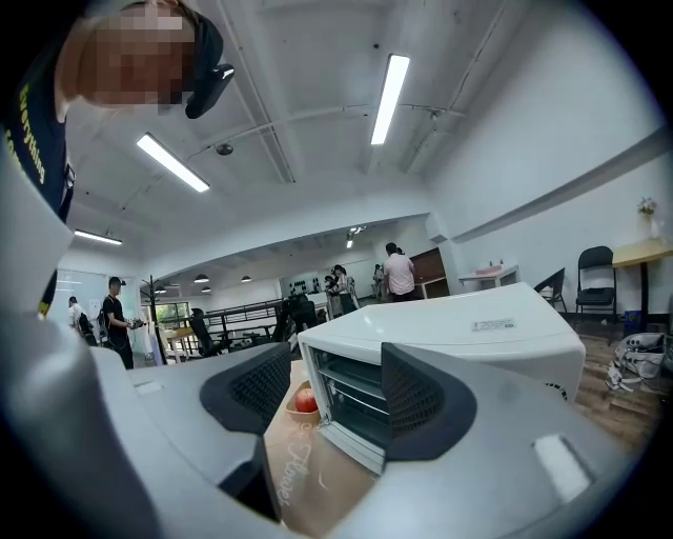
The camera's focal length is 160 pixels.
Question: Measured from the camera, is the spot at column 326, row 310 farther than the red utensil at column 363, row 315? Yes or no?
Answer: This photo doesn't show any red utensil.

Question: Please report the distance between the lens and the spot at column 307, row 214. (in meters) Answer in a sentence.
Answer: The image puts the spot at column 307, row 214 at a depth of 2.93 m.

Question: what depth is the oven at column 452, row 337 at
(in meters) Answer in a sentence.
Answer: The oven at column 452, row 337 appears at a camera distance of 0.14 m.

Question: What depth does the camera see the spot at column 263, row 192 at in meters? Answer in a sentence.
Answer: In this image, the depth of the spot at column 263, row 192 is roughly 2.98 m.

